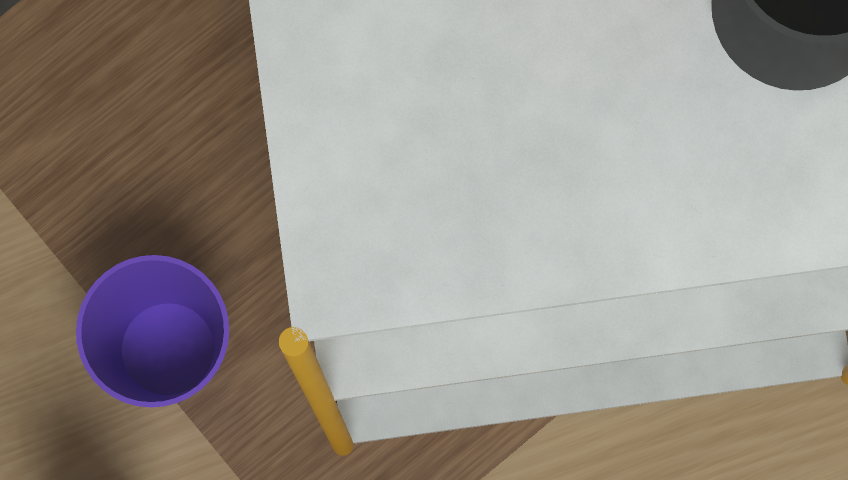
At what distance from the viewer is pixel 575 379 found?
1765 millimetres

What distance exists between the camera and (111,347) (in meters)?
1.750

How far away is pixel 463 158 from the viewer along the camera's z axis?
127.8cm

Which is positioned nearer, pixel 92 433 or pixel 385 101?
pixel 385 101

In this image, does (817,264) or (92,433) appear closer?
(817,264)

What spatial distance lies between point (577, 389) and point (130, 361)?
26.6 cm

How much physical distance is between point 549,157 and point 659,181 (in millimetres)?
48

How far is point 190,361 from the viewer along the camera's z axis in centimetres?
177.2

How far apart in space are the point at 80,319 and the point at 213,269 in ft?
0.397

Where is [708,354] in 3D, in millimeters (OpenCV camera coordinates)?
(169, 68, 1766)

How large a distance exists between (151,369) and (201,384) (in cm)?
9.7

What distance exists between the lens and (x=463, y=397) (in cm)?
176.4

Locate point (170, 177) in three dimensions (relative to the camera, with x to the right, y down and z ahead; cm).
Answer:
(-15.3, -3.8, 179.4)

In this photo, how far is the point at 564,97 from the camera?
128.1 cm

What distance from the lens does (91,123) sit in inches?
70.85

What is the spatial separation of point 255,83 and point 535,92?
0.542m

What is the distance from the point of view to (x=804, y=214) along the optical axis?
4.172 feet

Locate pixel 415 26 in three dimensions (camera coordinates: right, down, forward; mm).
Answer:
(-4, -92, 1287)

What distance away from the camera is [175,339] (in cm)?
177.4

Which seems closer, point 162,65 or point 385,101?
point 385,101

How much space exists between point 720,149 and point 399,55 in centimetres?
14.4
